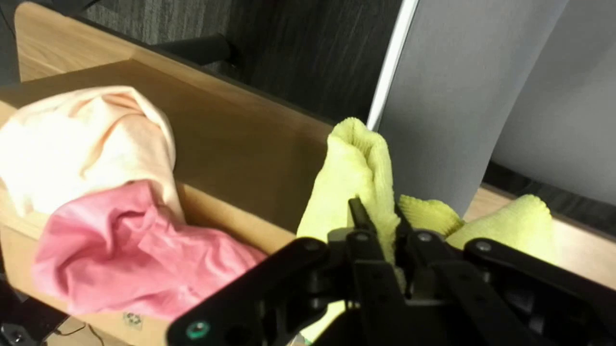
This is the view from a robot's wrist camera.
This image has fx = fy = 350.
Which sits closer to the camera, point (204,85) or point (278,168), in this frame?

point (278,168)

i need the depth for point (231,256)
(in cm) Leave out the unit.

39.5

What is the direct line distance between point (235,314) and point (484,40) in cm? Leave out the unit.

19.2

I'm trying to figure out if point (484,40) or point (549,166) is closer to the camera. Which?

point (484,40)

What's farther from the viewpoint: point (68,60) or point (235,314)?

point (68,60)

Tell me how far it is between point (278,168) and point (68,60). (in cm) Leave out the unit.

50.2

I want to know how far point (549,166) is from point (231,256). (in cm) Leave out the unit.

63.4

